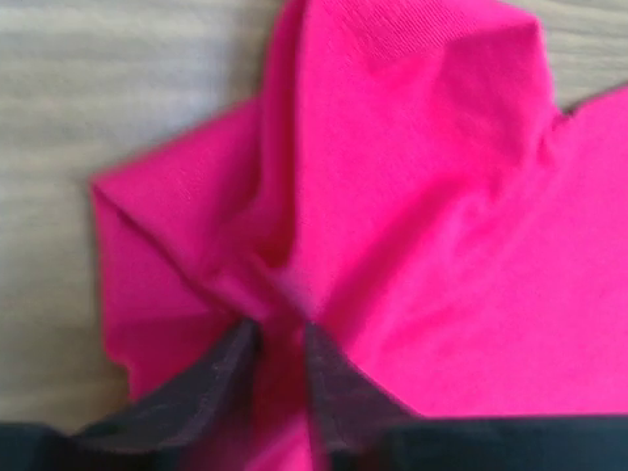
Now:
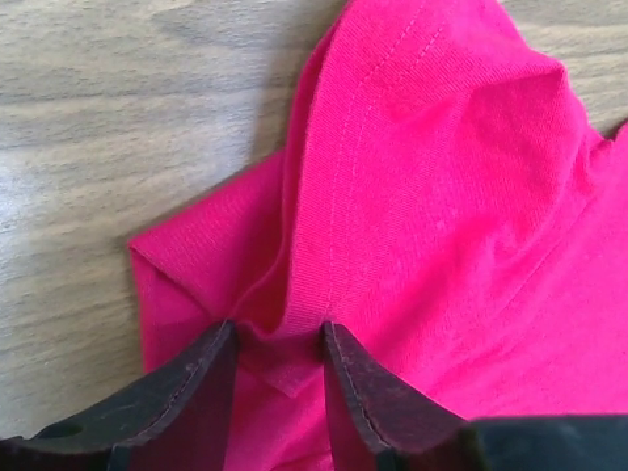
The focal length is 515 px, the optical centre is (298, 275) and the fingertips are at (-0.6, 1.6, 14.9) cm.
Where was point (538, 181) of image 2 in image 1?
[510, 143]
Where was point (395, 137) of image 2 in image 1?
[371, 91]
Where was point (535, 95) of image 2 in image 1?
[510, 50]
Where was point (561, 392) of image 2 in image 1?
[503, 363]
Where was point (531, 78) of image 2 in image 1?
[507, 31]
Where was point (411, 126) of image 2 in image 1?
[387, 80]
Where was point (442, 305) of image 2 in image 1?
[410, 263]
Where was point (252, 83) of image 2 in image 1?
[219, 20]
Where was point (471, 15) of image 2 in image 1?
out of view
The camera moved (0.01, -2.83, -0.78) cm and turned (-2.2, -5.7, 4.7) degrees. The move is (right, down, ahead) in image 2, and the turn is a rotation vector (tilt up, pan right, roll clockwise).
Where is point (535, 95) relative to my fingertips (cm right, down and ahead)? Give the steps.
Match in image 1: (510, 50)
Lens distortion: small
Corrected for the turn = (510, 50) rotated by (2.2, 5.7, -4.7) degrees = (556, -5)
Shift in y = -5 − 95 = -100 px
Pixels from centre = -5 − 275 = -280 px
Depth = (focal length × move down − pixels from centre × move ahead) ÷ shift = (515 × (-2.83) − (-280) × (-0.78)) ÷ (-100) = (-1457.45 − 218.4) ÷ (-100) = -1675.85 ÷ (-100) = 16.8 cm
Right of the camera = (x − centre x) × depth ÷ focal length = (535 − 298) × 16.8 ÷ 515 = 7.7 cm
Down from the camera = (y − centre y) × depth ÷ focal length = (95 − 275) × 16.8 ÷ 515 = -5.9 cm
Offset = (right, down, depth) − fingertips = (7.7, -5.9, 16.8) − (-0.6, 1.6, 14.9) = (8.3, -7.5, 1.9) cm
Between the fingers? no
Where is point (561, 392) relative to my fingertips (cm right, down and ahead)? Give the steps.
Match in image 1: (503, 363)
Lens distortion: small
Corrected for the turn = (503, 363) rotated by (2.2, 5.7, -4.7) degrees = (570, 327)
Shift in y = 327 − 392 = -65 px
Pixels from centre = 327 − 275 = 52 px
Depth = (focal length × move down − pixels from centre × move ahead) ÷ shift = (515 × (-2.83) − 52 × (-0.78)) ÷ (-65) = (-1457.45 − (-40.56)) ÷ (-65) = -1416.89 ÷ (-65) = 21.8 cm
Right of the camera ≈ 11.3 cm
Down from the camera ≈ 5.0 cm
Offset = (right, down, depth) − fingertips = (11.3, 5.0, 21.8) − (-0.6, 1.6, 14.9) = (11.9, 3.4, 6.9) cm
Between the fingers? no
